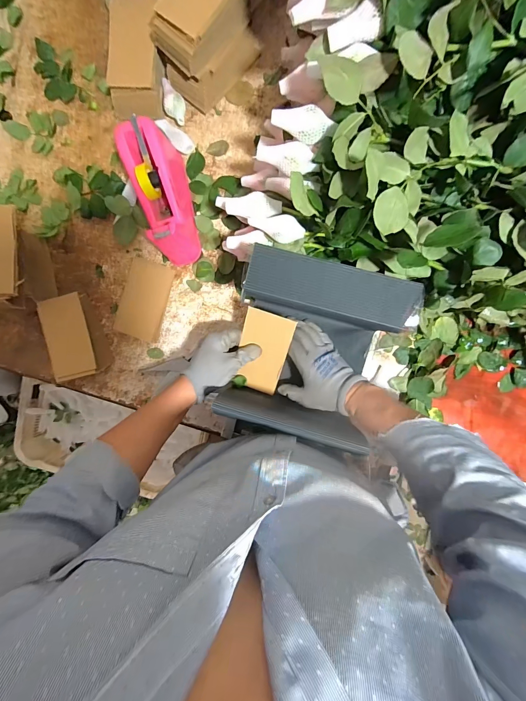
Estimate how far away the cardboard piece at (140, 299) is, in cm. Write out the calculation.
Edges: (154, 262), (133, 338)
Real span ≈ 15.0 cm
Apparent span = √((154 - 133)² + (338 - 262)²) = 79 px
Focal length ≈ 310 px
Distance from the camera = focal length · real span / apparent span = 310 · 15.0 / 79 = 58.9 cm
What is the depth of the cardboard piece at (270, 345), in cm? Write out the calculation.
Edges: (272, 314), (250, 388)
Real span ≈ 12.7 cm
Apparent span = √((272 - 250)² + (388 - 314)²) = 77 px
Distance from the camera = focal length · real span / apparent span = 310 · 12.7 / 77 = 51.1 cm
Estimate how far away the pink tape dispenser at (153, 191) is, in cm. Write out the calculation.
Edges: (135, 115), (187, 266)
Real span ≈ 26.6 cm
Apparent span = √((187 - 135)² + (266 - 115)²) = 160 px
Distance from the camera = focal length · real span / apparent span = 310 · 26.6 / 160 = 51.5 cm
